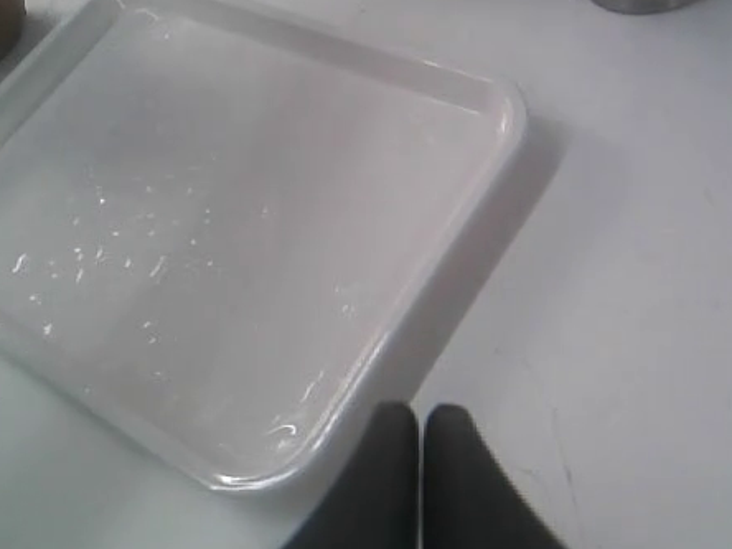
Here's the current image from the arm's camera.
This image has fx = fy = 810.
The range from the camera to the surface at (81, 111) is 385mm.
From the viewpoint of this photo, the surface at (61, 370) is 306mm away.
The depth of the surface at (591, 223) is 276mm.
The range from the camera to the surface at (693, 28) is 307mm.
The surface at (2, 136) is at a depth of 386mm.
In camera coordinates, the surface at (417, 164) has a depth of 310mm.
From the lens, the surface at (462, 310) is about 273mm away.
